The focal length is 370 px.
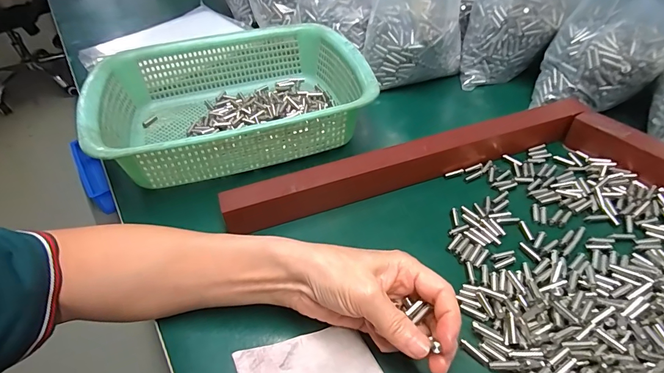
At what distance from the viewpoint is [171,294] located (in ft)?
0.897

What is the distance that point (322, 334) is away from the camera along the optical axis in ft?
0.911

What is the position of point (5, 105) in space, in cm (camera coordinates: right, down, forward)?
(-174.5, -43.2, 199.2)

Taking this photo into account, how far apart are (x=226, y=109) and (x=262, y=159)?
0.476ft

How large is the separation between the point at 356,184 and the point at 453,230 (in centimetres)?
9.8

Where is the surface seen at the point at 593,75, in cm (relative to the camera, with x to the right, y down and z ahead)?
(28.9, -12.3, 41.3)

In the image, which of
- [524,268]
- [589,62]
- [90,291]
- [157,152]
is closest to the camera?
[90,291]

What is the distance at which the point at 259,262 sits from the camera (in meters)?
0.264

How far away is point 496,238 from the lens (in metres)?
0.330

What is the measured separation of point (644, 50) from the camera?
15.43 inches

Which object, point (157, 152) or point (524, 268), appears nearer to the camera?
point (524, 268)

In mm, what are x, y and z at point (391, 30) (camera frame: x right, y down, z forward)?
(76, -199, 476)

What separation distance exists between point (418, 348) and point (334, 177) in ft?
0.570

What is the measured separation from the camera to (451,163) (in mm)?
395

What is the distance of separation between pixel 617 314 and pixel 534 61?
0.358m

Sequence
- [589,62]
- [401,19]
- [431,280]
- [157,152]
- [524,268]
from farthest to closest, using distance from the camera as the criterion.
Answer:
1. [401,19]
2. [589,62]
3. [157,152]
4. [524,268]
5. [431,280]

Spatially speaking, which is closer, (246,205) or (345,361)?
(345,361)

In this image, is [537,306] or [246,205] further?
[246,205]

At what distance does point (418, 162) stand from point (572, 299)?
17.0 cm

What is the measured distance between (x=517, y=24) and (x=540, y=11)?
34 mm

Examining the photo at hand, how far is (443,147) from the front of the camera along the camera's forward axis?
1.225 ft

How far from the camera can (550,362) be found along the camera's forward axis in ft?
0.811

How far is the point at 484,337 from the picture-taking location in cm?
26.7
